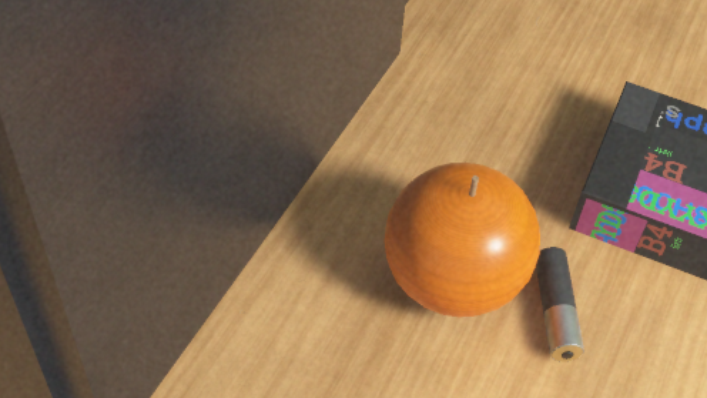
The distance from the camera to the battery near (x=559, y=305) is 424 mm.
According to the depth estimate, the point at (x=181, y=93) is 324 mm from the camera.
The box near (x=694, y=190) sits 448 mm from the camera.
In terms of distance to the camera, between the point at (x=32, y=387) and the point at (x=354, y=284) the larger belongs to the point at (x=354, y=284).
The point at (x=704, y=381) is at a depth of 420 mm.
